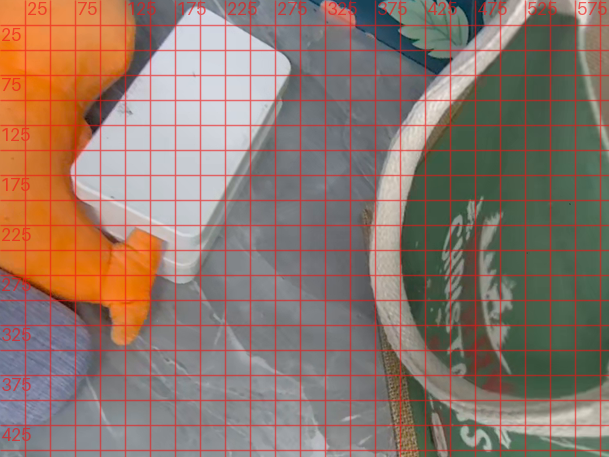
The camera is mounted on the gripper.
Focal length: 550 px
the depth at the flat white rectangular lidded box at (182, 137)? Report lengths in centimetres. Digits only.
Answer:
32.8
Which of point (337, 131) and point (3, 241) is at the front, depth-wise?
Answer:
point (3, 241)
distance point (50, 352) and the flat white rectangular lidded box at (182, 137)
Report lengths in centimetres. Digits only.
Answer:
12.1
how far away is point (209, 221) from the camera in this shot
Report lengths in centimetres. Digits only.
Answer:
31.5
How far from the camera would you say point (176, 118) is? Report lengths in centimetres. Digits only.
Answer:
33.3
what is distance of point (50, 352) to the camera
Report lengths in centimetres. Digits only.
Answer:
28.1
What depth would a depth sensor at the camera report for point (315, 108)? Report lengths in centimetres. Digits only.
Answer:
43.3
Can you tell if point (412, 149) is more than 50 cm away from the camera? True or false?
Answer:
false
